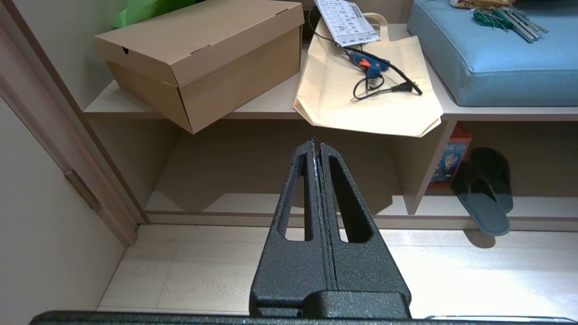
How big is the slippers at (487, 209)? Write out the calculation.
Real span ≈ 21.9 cm
Opposite edges: (459, 169), (504, 234)
Span in the image = sqrt((504 - 459)^2 + (234 - 169)^2) = 79 px
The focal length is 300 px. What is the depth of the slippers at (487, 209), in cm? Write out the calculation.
Distance from the camera = focal length * real span / span in the image = 300 * 21.9 / 79 = 83.2 cm
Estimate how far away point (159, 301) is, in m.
0.77
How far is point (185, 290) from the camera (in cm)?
79.1
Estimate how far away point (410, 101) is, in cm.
62.8
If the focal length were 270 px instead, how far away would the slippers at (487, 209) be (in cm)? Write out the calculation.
Distance from the camera = focal length * real span / span in the image = 270 * 21.9 / 79 = 74.8 cm
